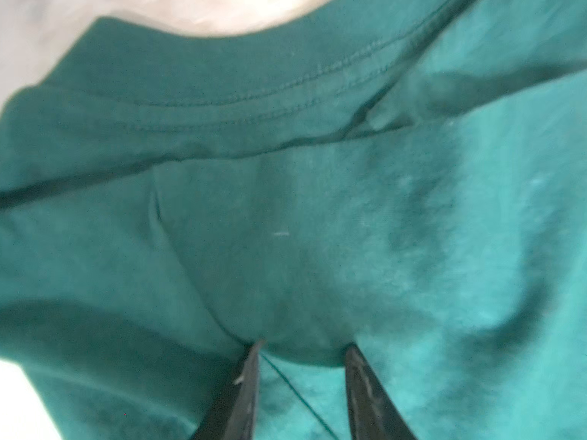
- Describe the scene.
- A teal piece of clothing with folds and stitched seams fills most of the view, lying on a pale surface. Two dark gripper fingertips reach in from the bottom edge, at a fold in the cloth. The picture is somewhat blurry.
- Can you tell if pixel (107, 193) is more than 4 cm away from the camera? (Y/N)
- Y
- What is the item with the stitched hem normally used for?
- It looks like a garment, which is normally worn on the body.
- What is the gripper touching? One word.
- Fabric
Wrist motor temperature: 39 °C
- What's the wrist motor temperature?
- 39 °C
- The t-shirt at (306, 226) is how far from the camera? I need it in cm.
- 9.6 cm
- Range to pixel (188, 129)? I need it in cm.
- 9.4 cm
